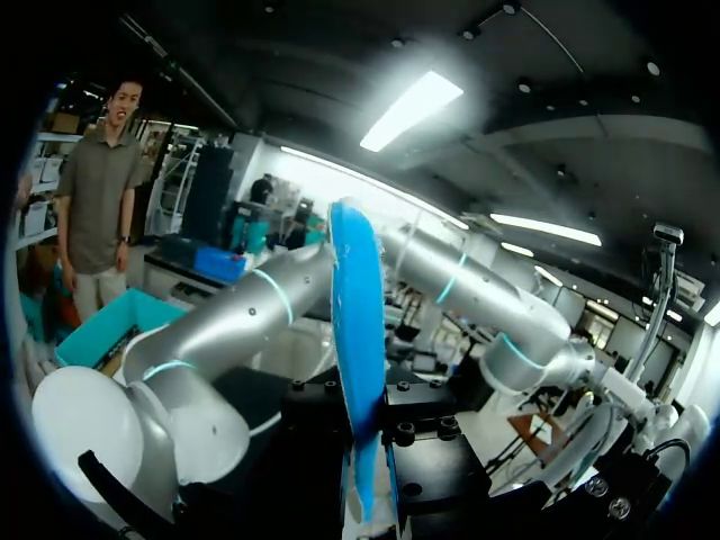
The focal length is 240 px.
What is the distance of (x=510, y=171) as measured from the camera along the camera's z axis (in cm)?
274.2

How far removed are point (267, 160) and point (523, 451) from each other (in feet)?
20.078

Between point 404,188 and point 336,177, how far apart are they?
1444 mm

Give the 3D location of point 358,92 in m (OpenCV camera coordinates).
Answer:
(-0.108, -2.406, 2.431)

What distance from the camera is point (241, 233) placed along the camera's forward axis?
1806 millimetres

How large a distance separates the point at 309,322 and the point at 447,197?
4.751m

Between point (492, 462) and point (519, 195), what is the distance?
153.38 inches

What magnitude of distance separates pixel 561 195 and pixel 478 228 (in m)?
2.671

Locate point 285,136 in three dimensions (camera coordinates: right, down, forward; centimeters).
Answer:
(-166.4, -286.6, 405.8)

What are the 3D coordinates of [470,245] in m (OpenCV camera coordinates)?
(2.535, -0.753, 5.377)

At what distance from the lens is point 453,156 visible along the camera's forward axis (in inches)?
127.54

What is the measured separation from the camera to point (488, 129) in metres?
2.005

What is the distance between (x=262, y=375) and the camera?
69.7 cm

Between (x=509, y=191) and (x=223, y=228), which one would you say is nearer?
(x=223, y=228)

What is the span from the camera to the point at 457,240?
532.1cm

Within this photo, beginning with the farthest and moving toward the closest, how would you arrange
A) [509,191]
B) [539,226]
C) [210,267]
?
1. [509,191]
2. [539,226]
3. [210,267]

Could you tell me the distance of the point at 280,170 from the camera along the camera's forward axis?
4.390 metres

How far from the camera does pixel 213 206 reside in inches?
55.45

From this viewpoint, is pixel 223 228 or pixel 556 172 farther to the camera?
pixel 556 172

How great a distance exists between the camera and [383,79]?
1.989 metres

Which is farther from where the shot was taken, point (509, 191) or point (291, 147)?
point (291, 147)

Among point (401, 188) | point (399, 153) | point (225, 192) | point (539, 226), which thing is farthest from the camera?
point (401, 188)

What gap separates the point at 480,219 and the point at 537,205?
160.4cm
